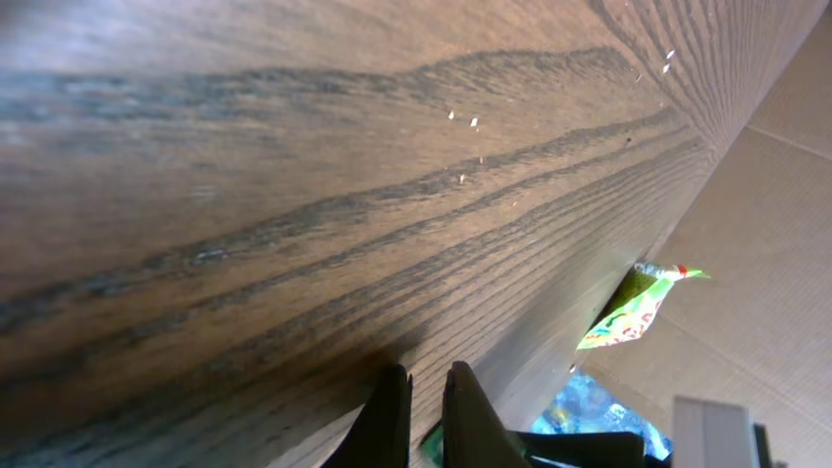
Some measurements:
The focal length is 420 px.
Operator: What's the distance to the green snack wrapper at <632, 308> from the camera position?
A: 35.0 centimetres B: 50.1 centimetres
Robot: B
